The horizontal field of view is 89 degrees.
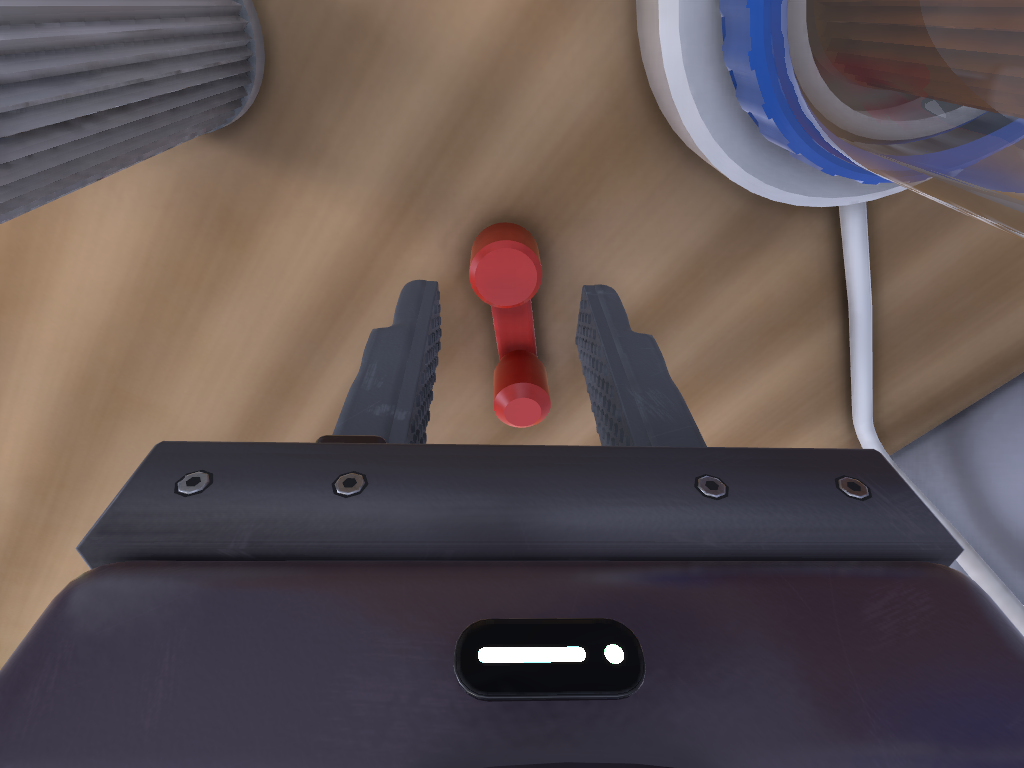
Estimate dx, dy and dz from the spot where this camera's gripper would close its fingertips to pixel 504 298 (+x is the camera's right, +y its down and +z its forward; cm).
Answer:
(-0.2, -0.8, 2.6)

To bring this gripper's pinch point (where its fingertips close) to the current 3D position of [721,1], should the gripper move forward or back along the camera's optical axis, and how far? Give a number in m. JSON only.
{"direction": "back", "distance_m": 0.035}

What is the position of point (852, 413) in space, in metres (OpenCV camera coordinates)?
(0.161, 0.014, 0.246)

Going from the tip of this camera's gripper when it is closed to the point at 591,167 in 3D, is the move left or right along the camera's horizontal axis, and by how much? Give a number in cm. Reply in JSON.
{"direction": "right", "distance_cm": 2.9}

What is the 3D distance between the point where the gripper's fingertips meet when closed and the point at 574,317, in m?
0.061

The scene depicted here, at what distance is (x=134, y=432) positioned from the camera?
246 mm

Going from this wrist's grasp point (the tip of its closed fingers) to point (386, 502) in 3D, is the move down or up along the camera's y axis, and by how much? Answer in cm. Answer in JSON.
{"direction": "down", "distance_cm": 3.8}

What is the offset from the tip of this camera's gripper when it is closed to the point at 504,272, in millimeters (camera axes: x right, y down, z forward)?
(-2, -16, 20)

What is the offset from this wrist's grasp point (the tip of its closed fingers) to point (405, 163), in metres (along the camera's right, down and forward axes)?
(-0.036, -0.053, 0.017)

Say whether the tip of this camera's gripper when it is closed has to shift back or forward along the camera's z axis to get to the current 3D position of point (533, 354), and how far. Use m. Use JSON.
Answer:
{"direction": "forward", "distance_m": 0.052}

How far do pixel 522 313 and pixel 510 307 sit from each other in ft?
0.047

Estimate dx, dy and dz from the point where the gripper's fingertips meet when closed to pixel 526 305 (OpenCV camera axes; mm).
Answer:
(6, -8, 41)

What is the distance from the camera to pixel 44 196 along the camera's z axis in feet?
0.308

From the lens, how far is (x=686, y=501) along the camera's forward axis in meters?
0.071

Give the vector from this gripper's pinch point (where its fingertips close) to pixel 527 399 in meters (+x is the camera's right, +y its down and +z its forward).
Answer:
(0.007, 0.028, 0.031)

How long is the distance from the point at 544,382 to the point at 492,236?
2.27 inches

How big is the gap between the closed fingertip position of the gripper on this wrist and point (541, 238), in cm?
4.8

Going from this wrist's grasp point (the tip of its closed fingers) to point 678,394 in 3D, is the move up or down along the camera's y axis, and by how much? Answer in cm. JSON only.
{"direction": "down", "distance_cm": 2.5}

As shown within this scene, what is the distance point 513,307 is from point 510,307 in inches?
0.47

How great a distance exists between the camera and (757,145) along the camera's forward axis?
0.151 meters
